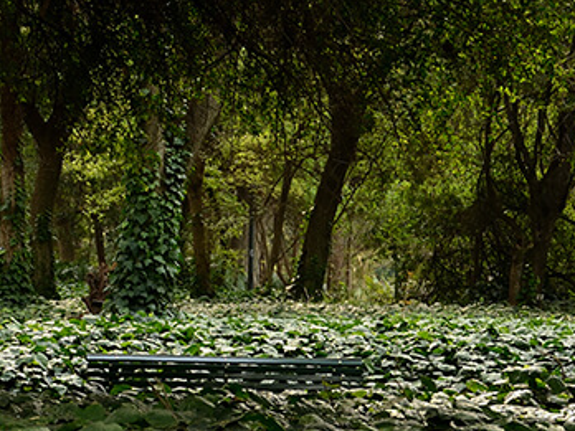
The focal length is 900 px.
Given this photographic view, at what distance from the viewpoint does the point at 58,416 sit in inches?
179

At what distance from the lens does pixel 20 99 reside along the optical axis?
801 centimetres

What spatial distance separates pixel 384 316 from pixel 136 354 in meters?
6.87

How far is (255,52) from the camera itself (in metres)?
6.61

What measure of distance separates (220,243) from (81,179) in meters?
9.89

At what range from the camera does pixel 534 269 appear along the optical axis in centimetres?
2149

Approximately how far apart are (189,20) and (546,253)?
1591cm

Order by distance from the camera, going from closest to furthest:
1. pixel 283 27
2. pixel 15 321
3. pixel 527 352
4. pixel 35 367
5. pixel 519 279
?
pixel 283 27 < pixel 35 367 < pixel 527 352 < pixel 15 321 < pixel 519 279

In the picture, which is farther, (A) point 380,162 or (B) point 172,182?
(A) point 380,162

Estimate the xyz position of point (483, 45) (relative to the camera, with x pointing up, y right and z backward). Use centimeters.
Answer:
(140, 161, -786)

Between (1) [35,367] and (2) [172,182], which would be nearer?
(1) [35,367]

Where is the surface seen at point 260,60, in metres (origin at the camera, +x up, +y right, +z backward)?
(1.15, -0.22, -6.86)

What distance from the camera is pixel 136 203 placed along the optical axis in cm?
1346

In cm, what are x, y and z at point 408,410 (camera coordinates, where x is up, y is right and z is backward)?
(-116, 72, -539)

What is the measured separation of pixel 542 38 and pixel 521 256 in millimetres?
12250

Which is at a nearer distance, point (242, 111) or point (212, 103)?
point (242, 111)

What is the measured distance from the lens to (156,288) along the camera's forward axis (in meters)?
13.4

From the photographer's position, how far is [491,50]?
7.99m

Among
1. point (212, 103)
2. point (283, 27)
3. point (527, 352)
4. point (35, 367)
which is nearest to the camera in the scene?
point (283, 27)

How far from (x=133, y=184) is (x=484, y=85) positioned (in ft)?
21.2

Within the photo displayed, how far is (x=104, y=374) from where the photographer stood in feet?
23.3

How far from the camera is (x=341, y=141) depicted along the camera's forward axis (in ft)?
65.3

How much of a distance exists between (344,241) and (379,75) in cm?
2885
